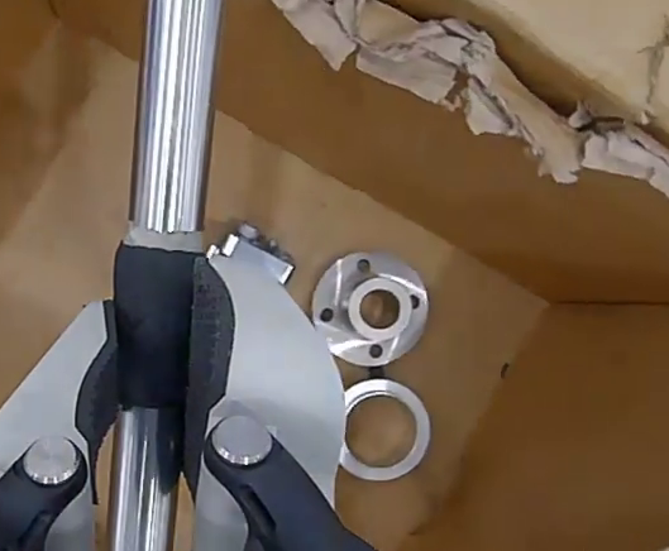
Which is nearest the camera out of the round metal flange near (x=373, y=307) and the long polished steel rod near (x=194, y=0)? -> It looks like the long polished steel rod is nearer.
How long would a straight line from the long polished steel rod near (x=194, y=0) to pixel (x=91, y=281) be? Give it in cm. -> Roughly 21.5 centimetres.
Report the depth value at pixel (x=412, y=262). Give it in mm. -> Roughly 329 millimetres.
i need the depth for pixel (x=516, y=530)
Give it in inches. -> 10.3 inches or so.
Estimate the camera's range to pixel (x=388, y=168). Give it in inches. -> The camera is 10.8 inches from pixel (x=388, y=168).
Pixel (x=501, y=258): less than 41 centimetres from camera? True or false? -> true
